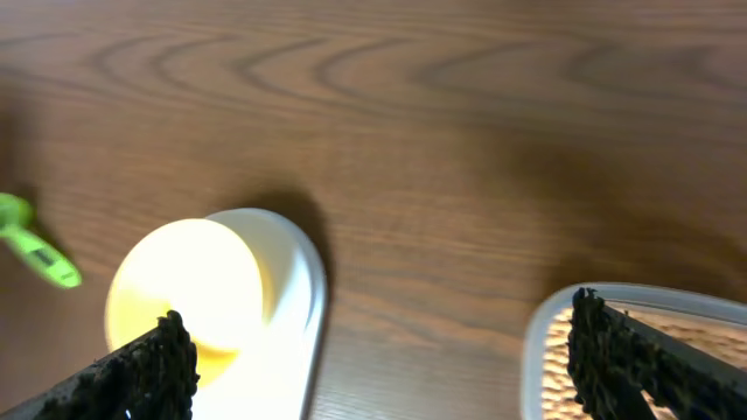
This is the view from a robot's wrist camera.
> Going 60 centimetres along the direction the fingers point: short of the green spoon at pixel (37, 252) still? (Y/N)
N
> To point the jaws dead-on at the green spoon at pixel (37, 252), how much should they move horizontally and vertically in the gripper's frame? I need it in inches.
In the gripper's frame, pointing the fingers straight at the green spoon at pixel (37, 252) calls for a shift of 13.4 inches to the left and 5.1 inches down.
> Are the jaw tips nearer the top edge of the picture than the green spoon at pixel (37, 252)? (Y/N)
N.
